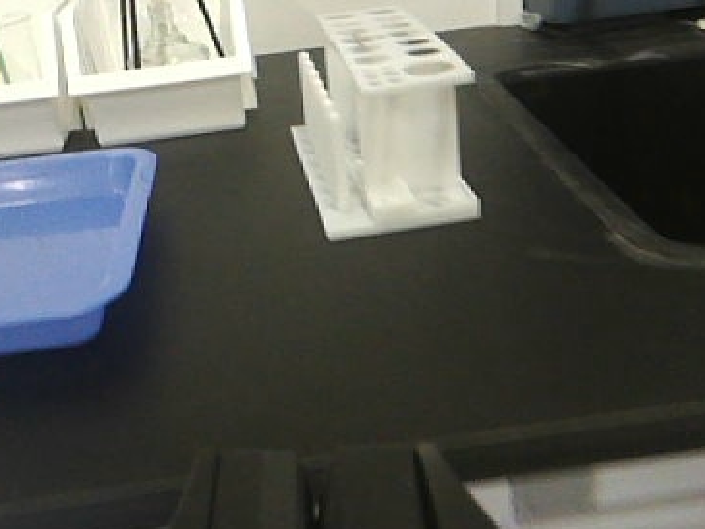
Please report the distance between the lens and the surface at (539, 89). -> Roughly 89.3 cm.
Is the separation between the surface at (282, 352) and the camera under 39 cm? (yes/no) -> no
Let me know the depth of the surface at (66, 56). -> Looks like 78.6 cm.
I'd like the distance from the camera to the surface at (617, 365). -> Roughly 45.5 cm.
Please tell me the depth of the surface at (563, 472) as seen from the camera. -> 42.5 cm from the camera.
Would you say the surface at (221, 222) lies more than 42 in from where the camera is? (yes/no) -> no
